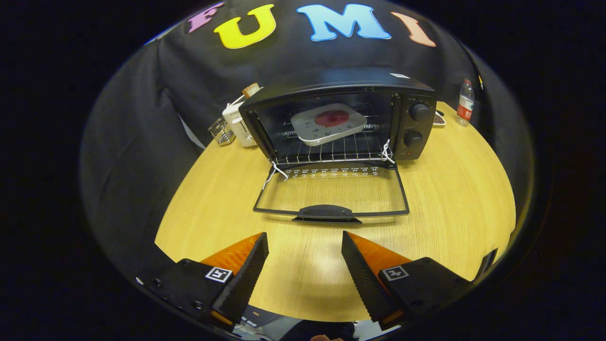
Looking at this photo, what's the depth of the lowered oven door @ (331, 192), in centimeters? A rough figure will do. 30 centimetres
Work out how far the surface at (320, 288) is from the camera's viewpoint. Answer in centimeters. A rough figure will do. 18 centimetres
How far is the lowered oven door @ (331, 192) to the surface at (183, 240), in centimeters? A rough figure will do. 43 centimetres
Check whether the surface at (191, 141) lies at a greater depth than the surface at (183, 240). Yes
Not the pixel distance, the real one: how far is the surface at (388, 143) from the surface at (283, 142), in centimeters? A rough figure will do. 23 centimetres
